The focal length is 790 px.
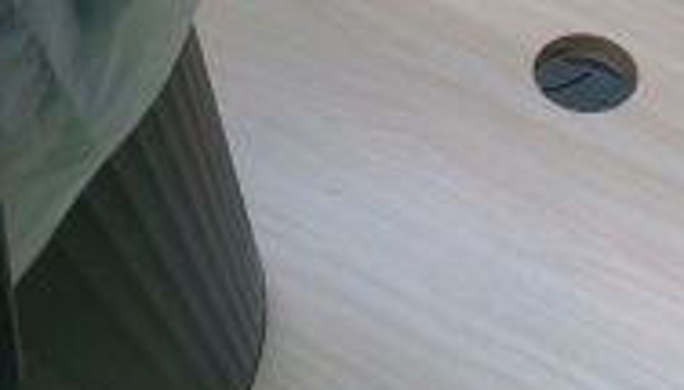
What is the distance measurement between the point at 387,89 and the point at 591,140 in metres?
0.100

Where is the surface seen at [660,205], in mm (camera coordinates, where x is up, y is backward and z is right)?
(-5, -347, 139)

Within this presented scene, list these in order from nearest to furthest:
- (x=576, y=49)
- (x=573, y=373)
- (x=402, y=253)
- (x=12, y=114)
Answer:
1. (x=12, y=114)
2. (x=573, y=373)
3. (x=402, y=253)
4. (x=576, y=49)

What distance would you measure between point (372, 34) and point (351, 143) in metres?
0.070

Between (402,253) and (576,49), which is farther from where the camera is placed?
(576,49)

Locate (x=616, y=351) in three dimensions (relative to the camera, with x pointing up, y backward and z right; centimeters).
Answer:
(-6.2, -31.5, 10.8)

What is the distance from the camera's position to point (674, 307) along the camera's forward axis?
0.322 meters

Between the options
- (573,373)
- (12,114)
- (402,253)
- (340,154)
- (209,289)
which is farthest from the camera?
(340,154)

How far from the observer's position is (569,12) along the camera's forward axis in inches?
16.08

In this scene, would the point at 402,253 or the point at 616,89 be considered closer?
the point at 402,253

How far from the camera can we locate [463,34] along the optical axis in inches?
16.02

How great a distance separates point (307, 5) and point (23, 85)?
339 mm

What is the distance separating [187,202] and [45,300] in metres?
0.055

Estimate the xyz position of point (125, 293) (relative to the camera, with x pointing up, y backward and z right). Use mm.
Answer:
(-25, -198, -55)

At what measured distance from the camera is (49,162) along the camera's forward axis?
11.5 centimetres

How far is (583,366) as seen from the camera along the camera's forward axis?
31.3 cm

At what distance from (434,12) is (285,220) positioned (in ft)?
0.469

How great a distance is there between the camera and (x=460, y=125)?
378 millimetres

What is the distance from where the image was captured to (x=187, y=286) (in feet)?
0.751

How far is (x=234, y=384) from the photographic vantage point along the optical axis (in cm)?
29.8

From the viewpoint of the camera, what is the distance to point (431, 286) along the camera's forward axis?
0.337m

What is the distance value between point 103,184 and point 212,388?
5.02 inches

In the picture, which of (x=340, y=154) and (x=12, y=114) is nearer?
(x=12, y=114)
